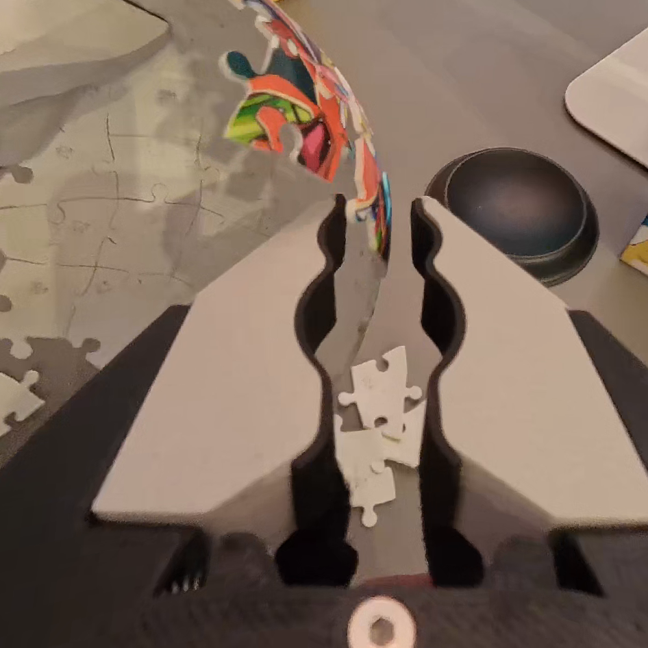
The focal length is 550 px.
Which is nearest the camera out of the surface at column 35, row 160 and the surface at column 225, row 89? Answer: That's the surface at column 225, row 89.
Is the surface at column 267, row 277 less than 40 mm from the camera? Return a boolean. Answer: False
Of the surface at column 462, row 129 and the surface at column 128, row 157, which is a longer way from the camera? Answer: Looks like the surface at column 462, row 129.
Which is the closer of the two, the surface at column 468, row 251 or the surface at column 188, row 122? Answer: That would be the surface at column 468, row 251.
